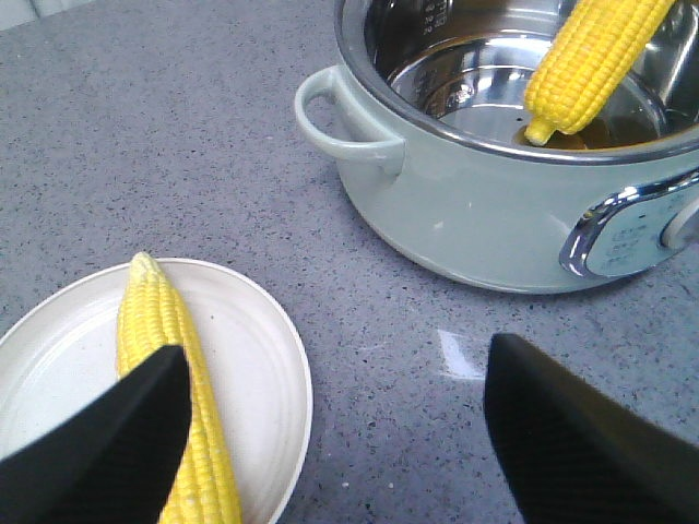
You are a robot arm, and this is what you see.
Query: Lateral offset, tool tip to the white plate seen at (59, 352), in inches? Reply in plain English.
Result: Lining my fingers up with the white plate seen at (59, 352) takes a sideways move of 6.6 in left.
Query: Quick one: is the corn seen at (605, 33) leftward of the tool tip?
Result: nope
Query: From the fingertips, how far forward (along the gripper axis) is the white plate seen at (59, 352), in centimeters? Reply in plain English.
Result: In the pointing direction, the distance still to close between the jaws and the white plate seen at (59, 352) is 19.0 cm.
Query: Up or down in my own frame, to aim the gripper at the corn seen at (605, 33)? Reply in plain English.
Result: In the gripper's own frame, the vertical direction toward the corn seen at (605, 33) is up.
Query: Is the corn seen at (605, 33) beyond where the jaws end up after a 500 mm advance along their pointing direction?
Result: nope
